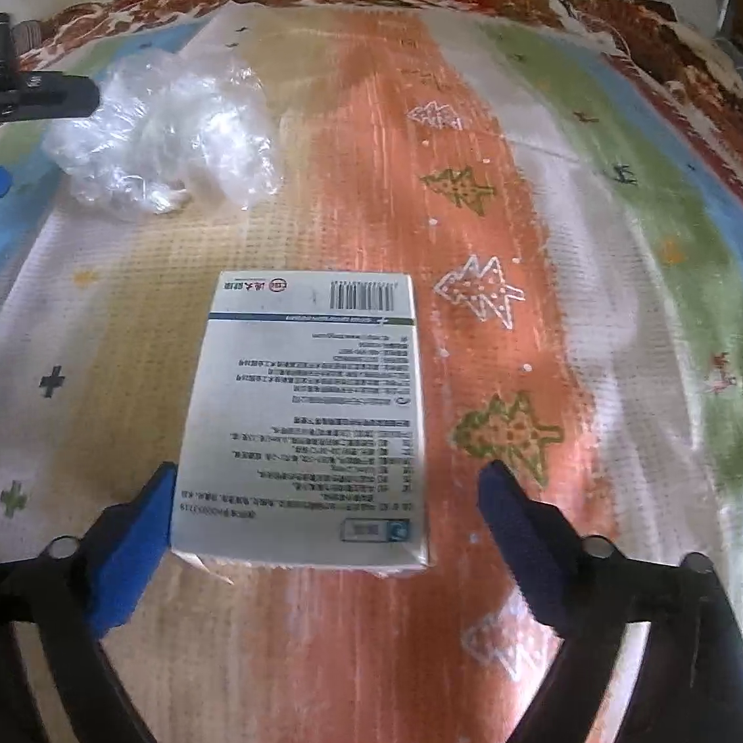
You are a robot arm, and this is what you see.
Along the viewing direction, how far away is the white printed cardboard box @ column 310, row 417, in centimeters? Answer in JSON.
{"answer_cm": 10.9}

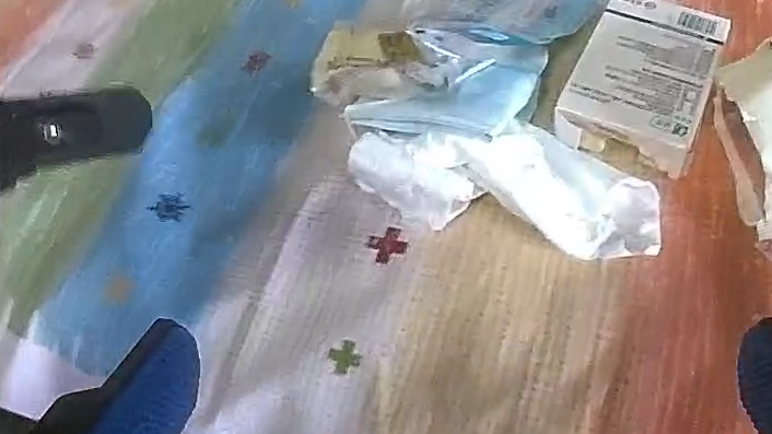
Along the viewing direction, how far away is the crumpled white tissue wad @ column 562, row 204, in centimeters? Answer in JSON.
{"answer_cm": 30.5}

